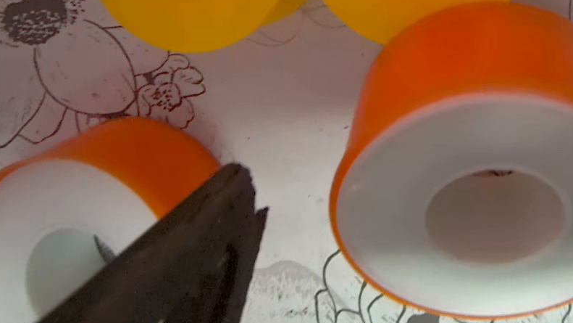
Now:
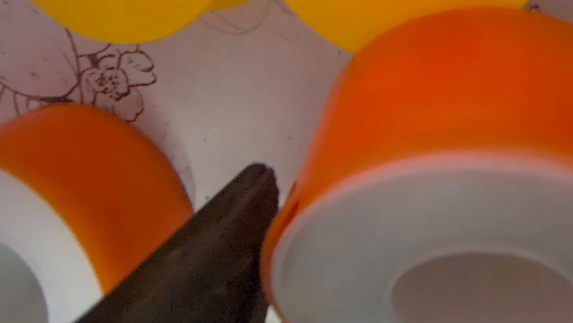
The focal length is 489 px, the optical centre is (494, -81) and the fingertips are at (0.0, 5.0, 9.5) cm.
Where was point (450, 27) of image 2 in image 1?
[457, 16]
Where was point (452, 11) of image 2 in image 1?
[457, 6]
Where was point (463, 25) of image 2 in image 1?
[467, 14]
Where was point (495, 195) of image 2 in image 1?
[499, 123]
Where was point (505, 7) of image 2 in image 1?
[497, 0]
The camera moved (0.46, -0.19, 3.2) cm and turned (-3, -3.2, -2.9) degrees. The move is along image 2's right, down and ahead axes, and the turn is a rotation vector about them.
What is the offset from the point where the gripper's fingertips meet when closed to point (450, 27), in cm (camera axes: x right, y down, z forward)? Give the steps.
Same point in image 1: (457, 16)
Lens distortion: small
Corrected for the turn = (457, 16) rotated by (3, 3.2, 2.9) degrees = (480, -12)
Shift in y = -12 - 27 = -39 px
Pixels from centre = -12 - (-81) = 69 px
Depth = (focal length * move down - pixels from centre * move ahead) / shift = (489 * (-0.19) - 69 * 3.2) / (-39) = (-92.91 - 220.8) / (-39) = -313.71 / (-39) = 8.0 cm
Right of the camera = (x - centre x) * depth / focal length = (450 - 494) * 8.0 / 489 = -0.7 cm
Down from the camera = (y - centre y) * depth / focal length = (27 - (-81)) * 8.0 / 489 = 1.8 cm
Offset = (right, down, depth) - fingertips = (-0.7, 1.8, 8.0) - (0.0, 5.0, 9.5) = (-0.7, -3.2, -1.5) cm
If I closed now, would that point be between the fingertips? no
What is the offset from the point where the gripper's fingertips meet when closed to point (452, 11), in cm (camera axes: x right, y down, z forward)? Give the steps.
Same point in image 1: (457, 6)
Lens distortion: small
Corrected for the turn = (457, 6) rotated by (3, 3.2, 2.9) degrees = (481, -22)
Shift in y = -22 - 11 = -33 px
Pixels from centre = -22 - (-81) = 59 px
Depth = (focal length * move down - pixels from centre * move ahead) / shift = (489 * (-0.19) - 59 * 3.2) / (-33) = (-92.91 - 188.8) / (-33) = -281.71 / (-33) = 8.5 cm
Right of the camera = (x - centre x) * depth / focal length = (452 - 494) * 8.5 / 489 = -0.7 cm
Down from the camera = (y - centre y) * depth / focal length = (11 - (-81)) * 8.5 / 489 = 1.6 cm
Offset = (right, down, depth) - fingertips = (-0.7, 1.6, 8.5) - (0.0, 5.0, 9.5) = (-0.7, -3.4, -1.0) cm
If I closed now, would that point be between the fingertips? no
